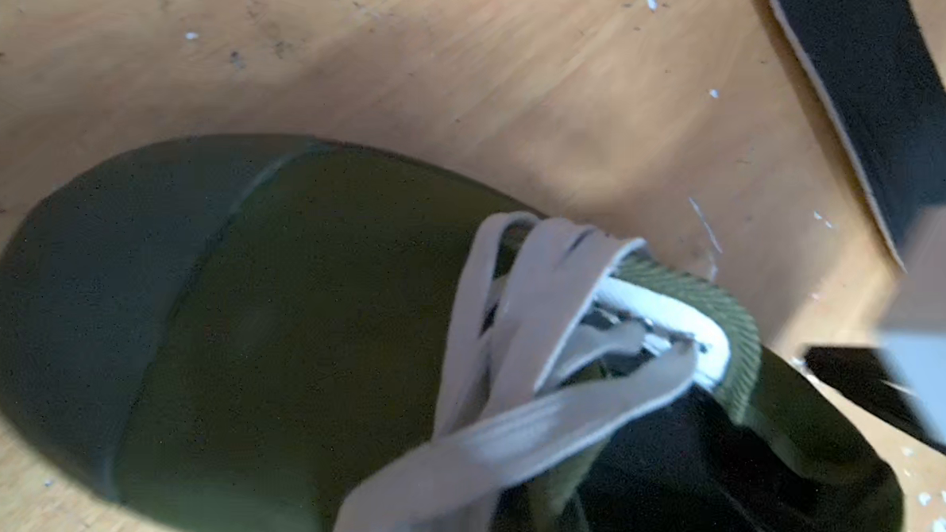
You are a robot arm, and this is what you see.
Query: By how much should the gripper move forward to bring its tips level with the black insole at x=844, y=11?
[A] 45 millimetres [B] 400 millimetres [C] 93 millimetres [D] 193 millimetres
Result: [D]
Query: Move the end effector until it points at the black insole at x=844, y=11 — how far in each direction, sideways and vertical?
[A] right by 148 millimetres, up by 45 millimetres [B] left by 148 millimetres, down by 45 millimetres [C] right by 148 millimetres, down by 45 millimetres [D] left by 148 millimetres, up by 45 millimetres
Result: [A]
